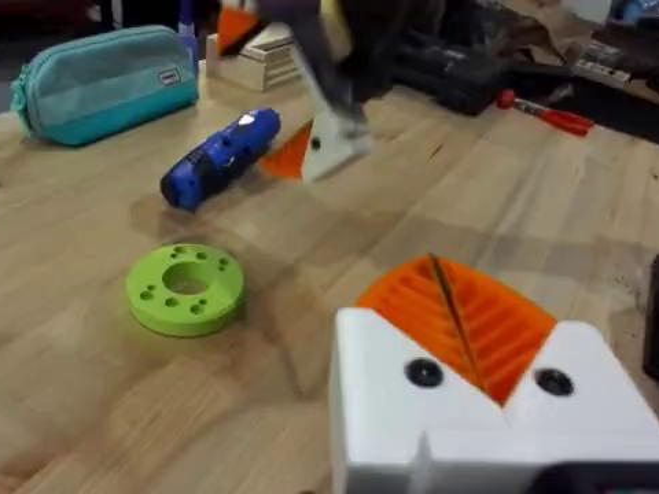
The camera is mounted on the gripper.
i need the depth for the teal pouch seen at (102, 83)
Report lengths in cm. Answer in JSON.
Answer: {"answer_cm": 55.9}
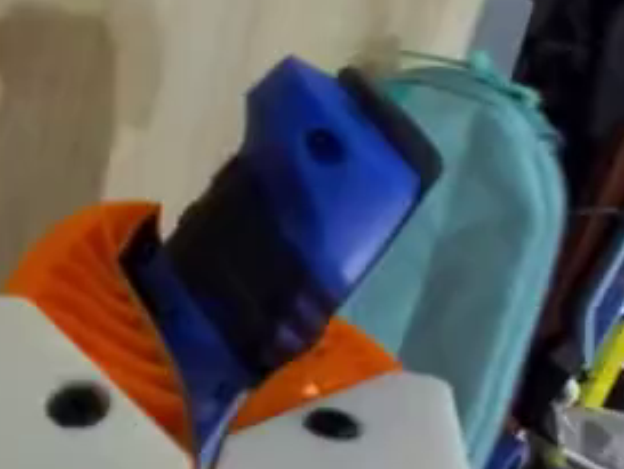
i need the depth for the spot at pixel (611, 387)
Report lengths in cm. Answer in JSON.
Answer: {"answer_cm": 179.0}
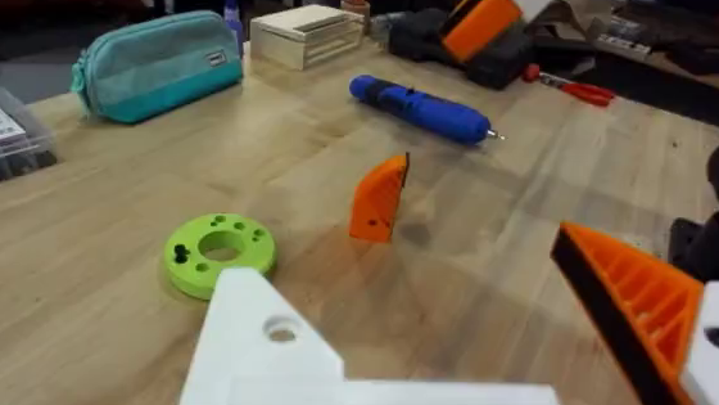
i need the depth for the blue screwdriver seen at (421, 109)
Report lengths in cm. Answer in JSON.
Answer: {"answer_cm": 63.8}
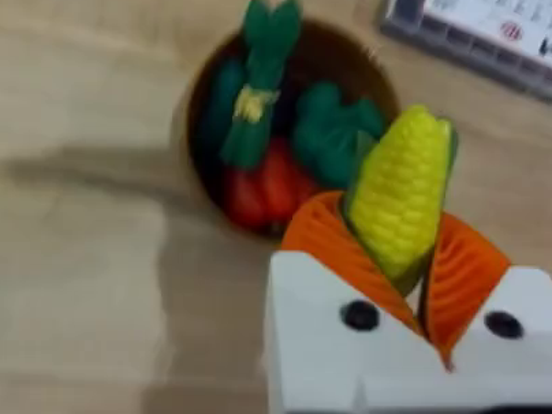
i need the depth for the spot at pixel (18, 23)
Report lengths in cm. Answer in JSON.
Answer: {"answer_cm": 34.8}
